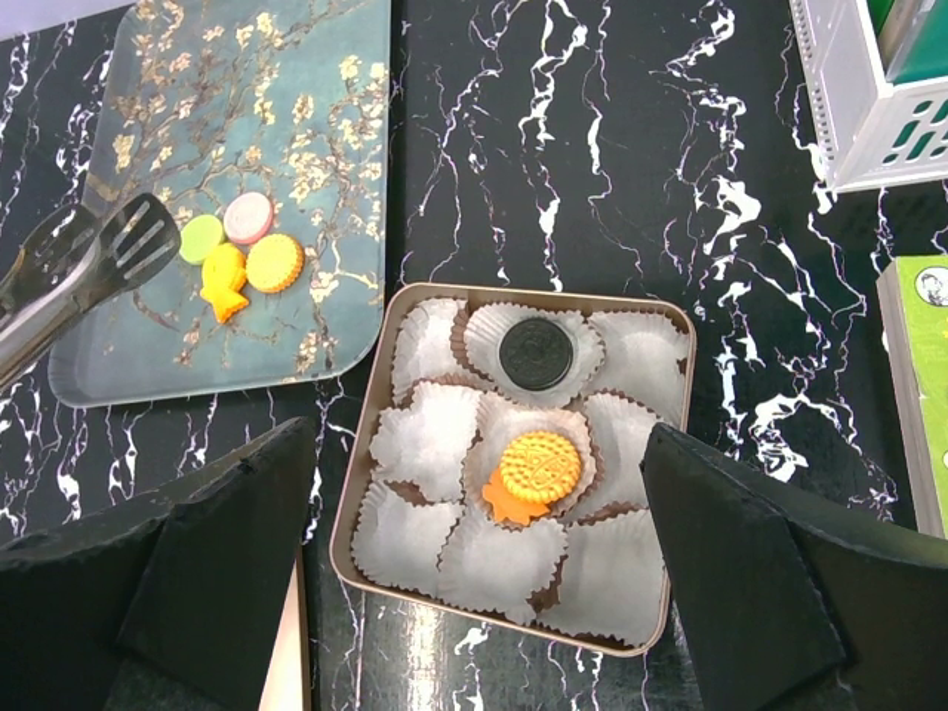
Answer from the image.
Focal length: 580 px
Tell me which is farther from the gripper's fingertips, the orange fish or the dark brown cookie near 535,353. Answer: orange fish
From the camera's view, to reach the orange round cookie near 538,467, which way must the open tin near 369,446 travel horizontally? Answer: right
In the image, is the orange round cookie near 538,467 down or up with respect to the orange fish? Answer: down
When the orange fish is moved to the open tin near 369,446, is the motion up or down in the image? Answer: down
